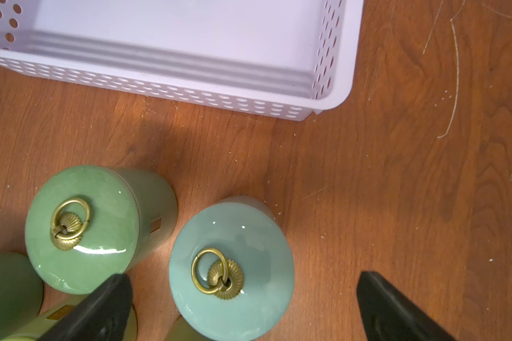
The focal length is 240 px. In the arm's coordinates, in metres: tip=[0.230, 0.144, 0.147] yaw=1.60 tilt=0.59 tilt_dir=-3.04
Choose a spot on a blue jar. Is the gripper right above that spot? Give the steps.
Blue jar: at (232, 271)
Where the gripper would land: (252, 254)
Error right in the picture ~ -0.012 m
Error up in the picture ~ -0.008 m
Picture right, in the arm's axes = (cos(yaw), sin(yaw)) = (cos(1.60), sin(1.60)) = (-0.029, 1.000)
Picture up, in the arm's axes = (-sin(yaw), cos(yaw)) = (-1.000, -0.029)
Move = error right * picture right + error up * picture up = -0.012 * (-0.029, 1.000) + (-0.008) * (-1.000, -0.029) = (0.008, -0.012) m
New position = tip + move = (0.230, 0.144) + (0.008, -0.012) = (0.238, 0.132) m
Length of the move = sqrt(0.008**2 + (-0.012)**2) = 0.014 m
Lined up (within 0.02 m)? 0.014 < 0.02, so yes
